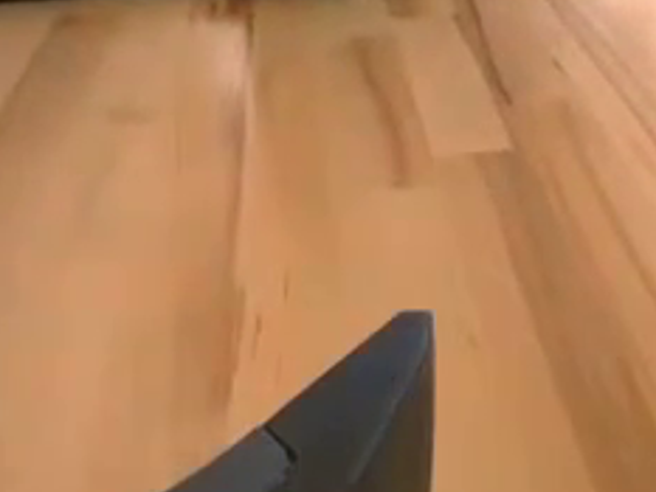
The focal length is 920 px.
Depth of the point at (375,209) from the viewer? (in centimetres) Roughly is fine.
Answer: 42cm
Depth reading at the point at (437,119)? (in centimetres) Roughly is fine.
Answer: 49cm
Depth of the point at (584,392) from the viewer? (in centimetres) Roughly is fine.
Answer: 30cm
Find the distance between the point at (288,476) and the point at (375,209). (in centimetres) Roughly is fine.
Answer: 35cm
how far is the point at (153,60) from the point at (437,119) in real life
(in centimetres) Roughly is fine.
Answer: 20cm
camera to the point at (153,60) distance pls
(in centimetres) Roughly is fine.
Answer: 59cm
